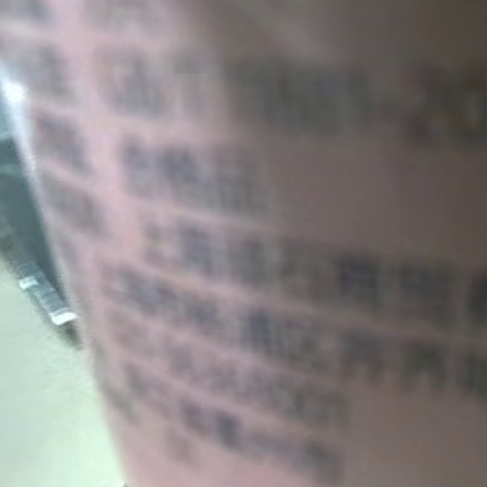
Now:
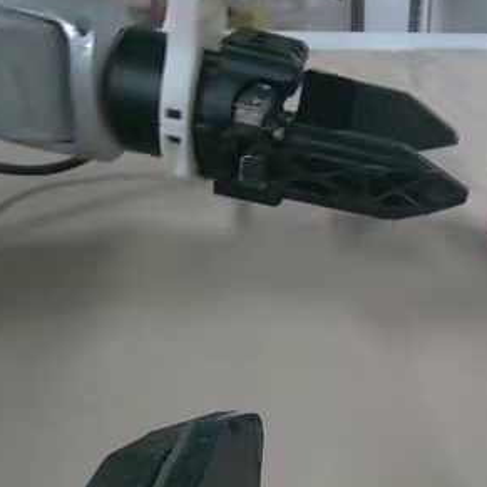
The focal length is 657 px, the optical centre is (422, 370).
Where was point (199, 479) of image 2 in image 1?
on the gripper
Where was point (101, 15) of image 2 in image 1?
out of view
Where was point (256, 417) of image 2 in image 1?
on the gripper
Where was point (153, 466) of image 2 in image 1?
on the gripper
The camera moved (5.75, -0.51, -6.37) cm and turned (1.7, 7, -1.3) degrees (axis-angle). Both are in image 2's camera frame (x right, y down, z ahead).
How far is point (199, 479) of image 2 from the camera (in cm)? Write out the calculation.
Match in image 1: it moves with the camera, so can't triangulate
Depth ≈ 7.1 cm
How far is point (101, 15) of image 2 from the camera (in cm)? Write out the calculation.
Match in image 1: out of view, so can't triangulate
Depth ≈ 24.0 cm
